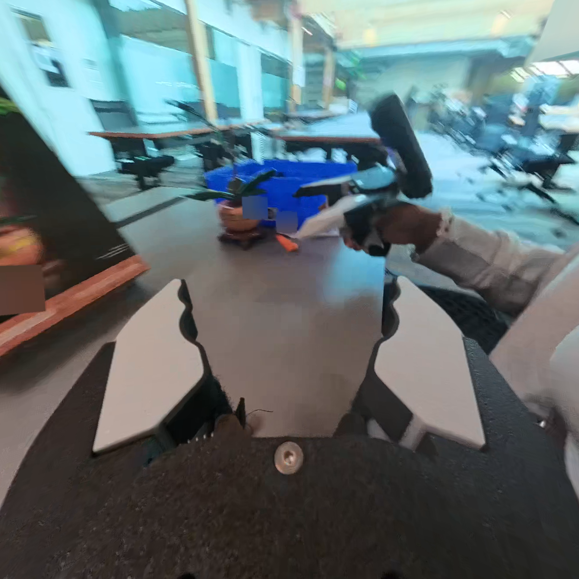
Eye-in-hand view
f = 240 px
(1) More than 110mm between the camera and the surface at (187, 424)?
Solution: no
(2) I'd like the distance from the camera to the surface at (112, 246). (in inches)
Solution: approximately 12.0in
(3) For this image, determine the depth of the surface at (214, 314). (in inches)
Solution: approximately 12.1in
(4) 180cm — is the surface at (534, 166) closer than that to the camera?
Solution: no
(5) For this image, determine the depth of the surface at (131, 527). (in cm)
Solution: approximately 4.1cm
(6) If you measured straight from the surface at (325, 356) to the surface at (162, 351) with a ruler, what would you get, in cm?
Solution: approximately 19.7cm
